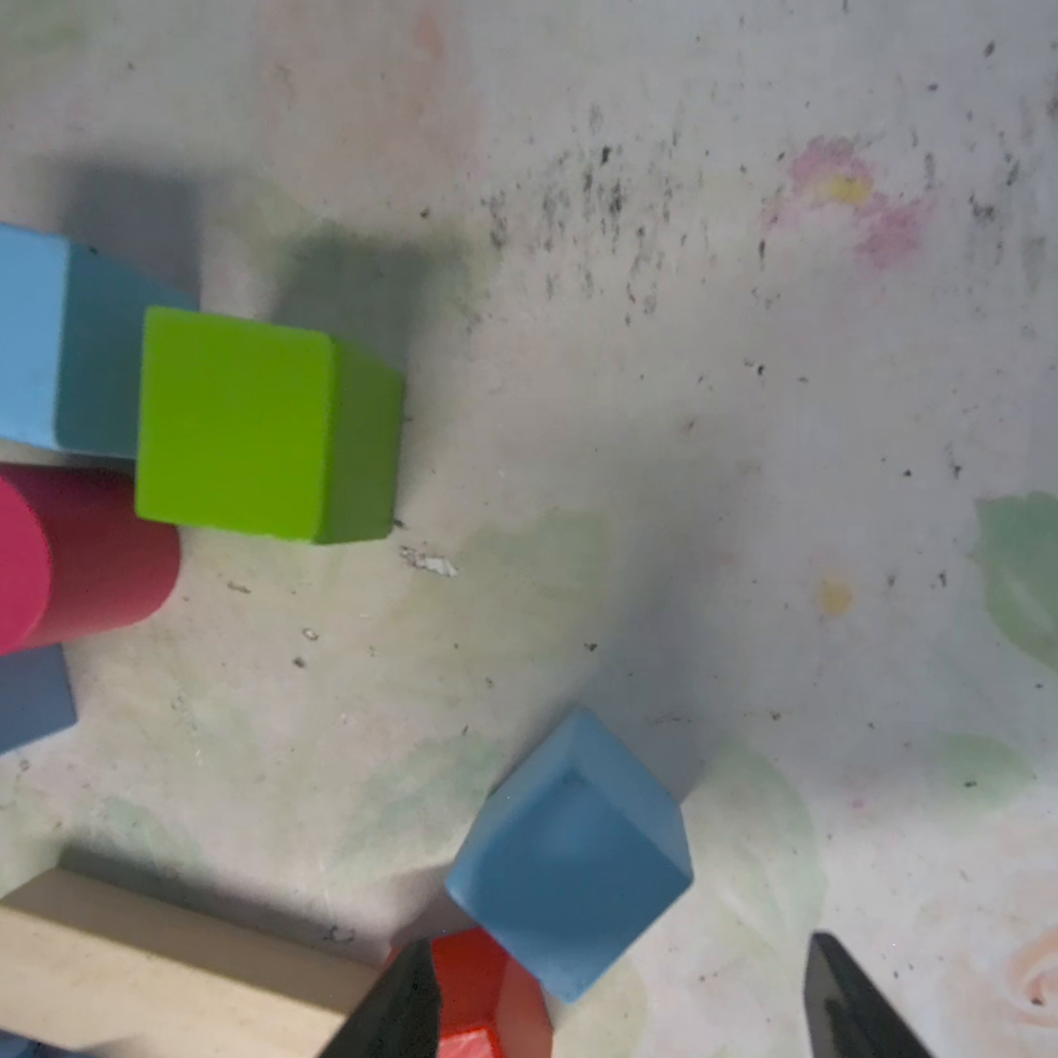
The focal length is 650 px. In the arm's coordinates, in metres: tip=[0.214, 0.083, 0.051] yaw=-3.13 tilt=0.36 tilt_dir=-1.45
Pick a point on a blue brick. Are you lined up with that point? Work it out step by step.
Blue brick: pixel (0, 317)
Where the gripper would land: (613, 912)
Error right in the picture: about -0.095 m
Error up in the picture: about 0.088 m
Picture right, in the arm's axes = (cos(yaw), sin(yaw)) = (cos(-3.13), sin(-3.13)) = (-1.000, -0.012)
Picture up, in the arm's axes = (-sin(yaw), cos(yaw)) = (0.012, -1.000)
Move = error right * picture right + error up * picture up = -0.095 * (-1.000, -0.012) + 0.088 * (0.012, -1.000) = (0.096, -0.087) m
Goal = tip + move = (0.214, 0.083) + (0.096, -0.087) = (0.310, -0.004) m
Distance to move = sqrt(0.096^2 + (-0.087)^2) = 0.130 m
Lined up (within 0.02 m)? 0.130 >= 0.02, so no
